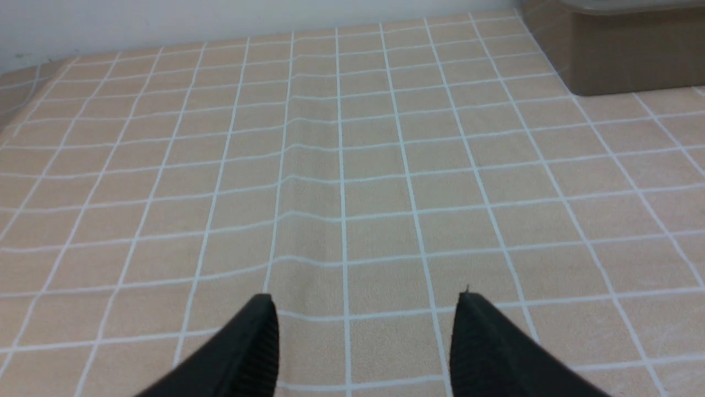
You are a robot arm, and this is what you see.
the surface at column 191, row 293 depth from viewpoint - 30 cm
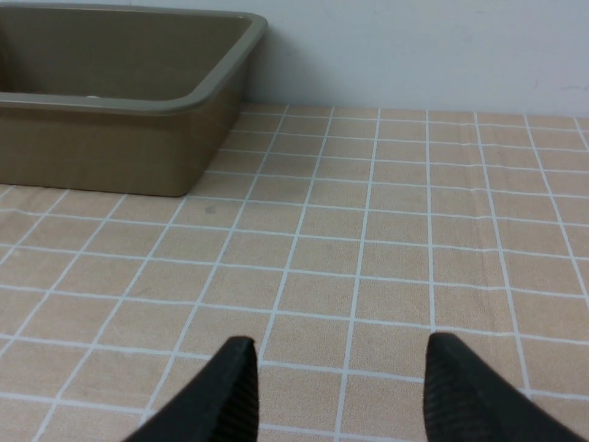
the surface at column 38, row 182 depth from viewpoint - 46 cm
